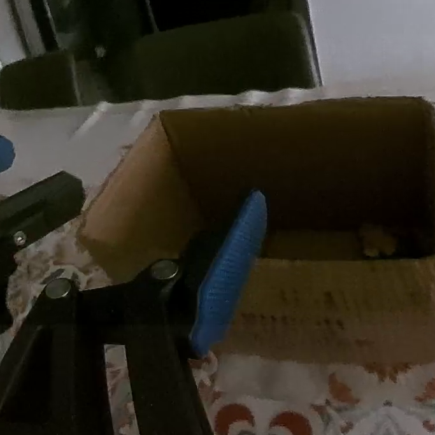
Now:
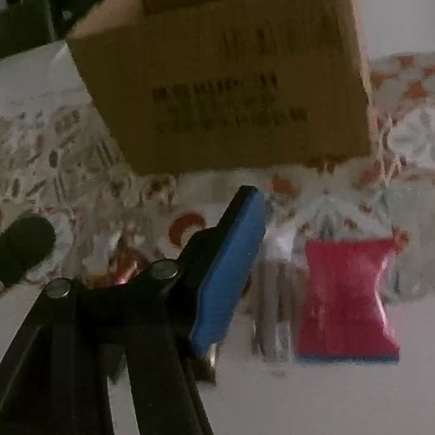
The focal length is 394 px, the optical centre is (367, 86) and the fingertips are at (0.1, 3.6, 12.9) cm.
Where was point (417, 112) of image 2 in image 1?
out of view
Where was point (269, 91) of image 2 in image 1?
[335, 326]
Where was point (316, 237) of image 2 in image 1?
out of view
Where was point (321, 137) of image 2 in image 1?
[387, 353]
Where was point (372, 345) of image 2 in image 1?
out of view
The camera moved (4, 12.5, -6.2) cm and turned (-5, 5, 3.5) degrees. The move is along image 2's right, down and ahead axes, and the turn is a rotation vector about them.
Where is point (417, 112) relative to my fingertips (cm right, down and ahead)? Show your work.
In image 1: out of view, so can't triangulate
Depth by eye ≈ 36.2 cm
Right of the camera = (x - centre x) × depth / focal length = (417 - 367) × 36.2 / 394 = 4.6 cm
Down from the camera = (y - centre y) × depth / focal length = (112 - 86) × 36.2 / 394 = 2.4 cm
Offset = (right, down, depth) - fingertips = (4.6, 2.4, 36.2) - (0.1, 3.6, 12.9) = (4.5, -1.2, 23.3) cm
Between the fingers? no
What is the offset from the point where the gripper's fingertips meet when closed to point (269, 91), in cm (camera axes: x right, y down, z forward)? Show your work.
In image 1: (335, 326)
Lens distortion: too large to triangulate
Depth by eye ≈ 27.4 cm
Right of the camera ≈ -7.0 cm
Down from the camera ≈ 0.4 cm
Offset = (right, down, depth) - fingertips = (-7.0, 0.4, 27.4) - (0.1, 3.6, 12.9) = (-7.1, -3.2, 14.5) cm
Between the fingers? no
